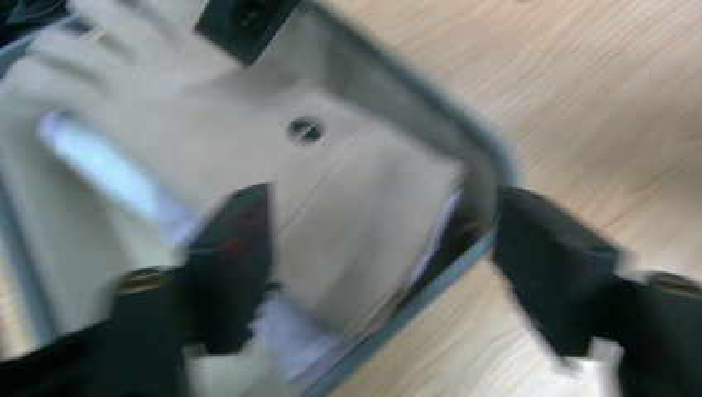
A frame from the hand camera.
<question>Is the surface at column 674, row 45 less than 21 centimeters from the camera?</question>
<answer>no</answer>
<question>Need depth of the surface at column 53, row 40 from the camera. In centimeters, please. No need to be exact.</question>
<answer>17</answer>
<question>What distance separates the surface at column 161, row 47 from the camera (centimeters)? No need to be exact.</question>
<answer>17</answer>
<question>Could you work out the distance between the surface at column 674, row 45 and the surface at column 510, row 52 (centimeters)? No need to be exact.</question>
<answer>12</answer>
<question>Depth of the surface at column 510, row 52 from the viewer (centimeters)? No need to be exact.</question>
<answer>29</answer>
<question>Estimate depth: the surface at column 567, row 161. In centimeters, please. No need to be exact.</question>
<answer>24</answer>
